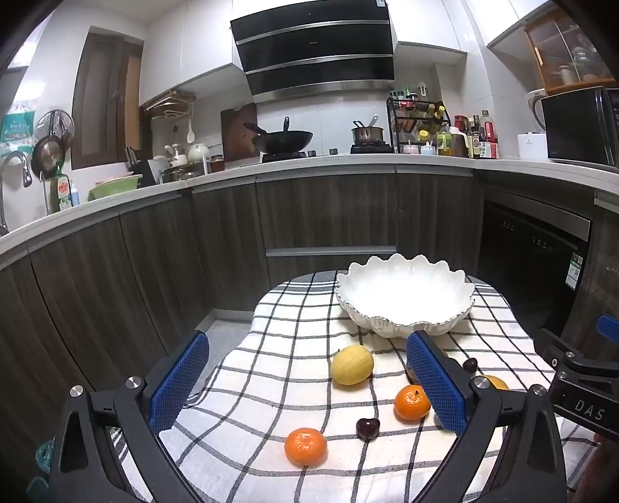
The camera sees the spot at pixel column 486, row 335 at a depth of 0.338 meters.
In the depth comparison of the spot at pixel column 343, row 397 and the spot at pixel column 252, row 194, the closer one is the spot at pixel column 343, row 397.
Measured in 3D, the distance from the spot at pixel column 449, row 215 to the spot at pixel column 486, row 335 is 0.699 meters.
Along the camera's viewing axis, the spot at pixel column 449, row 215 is 0.900 meters out.
